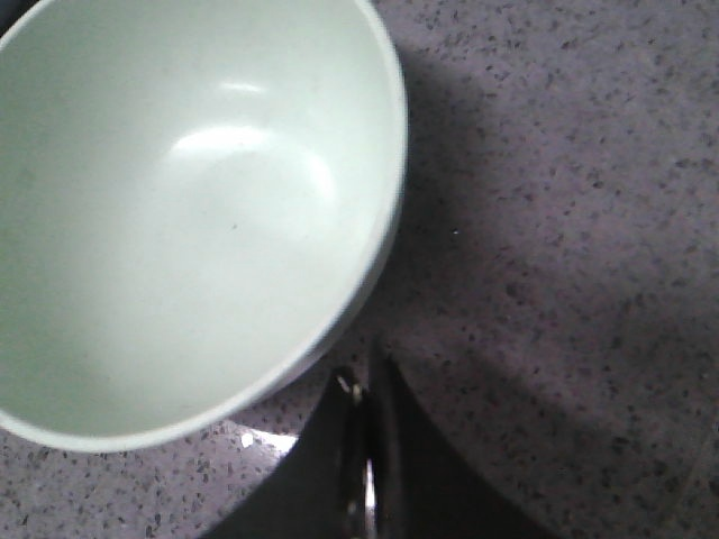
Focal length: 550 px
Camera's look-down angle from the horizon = 68°
